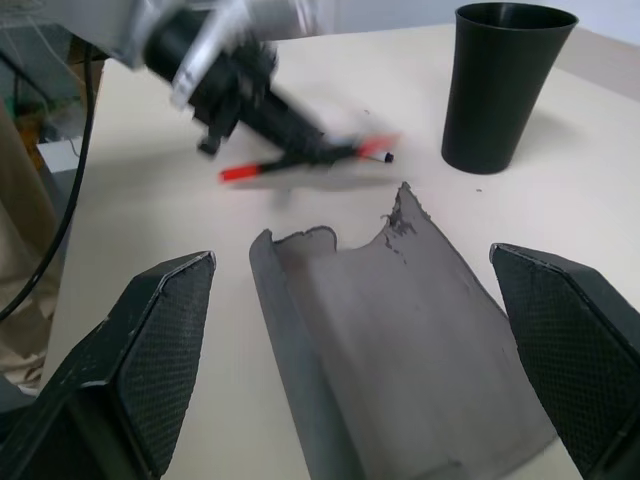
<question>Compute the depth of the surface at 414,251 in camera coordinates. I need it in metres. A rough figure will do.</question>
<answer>0.25 metres</answer>
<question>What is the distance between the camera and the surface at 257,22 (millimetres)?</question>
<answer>222 millimetres</answer>
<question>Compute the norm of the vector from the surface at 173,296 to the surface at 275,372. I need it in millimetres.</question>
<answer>135 millimetres</answer>
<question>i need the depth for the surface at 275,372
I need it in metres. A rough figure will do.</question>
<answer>0.20 metres</answer>
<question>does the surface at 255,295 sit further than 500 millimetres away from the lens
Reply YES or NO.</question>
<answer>NO</answer>
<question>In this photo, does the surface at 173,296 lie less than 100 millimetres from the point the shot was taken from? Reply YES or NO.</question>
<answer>YES</answer>
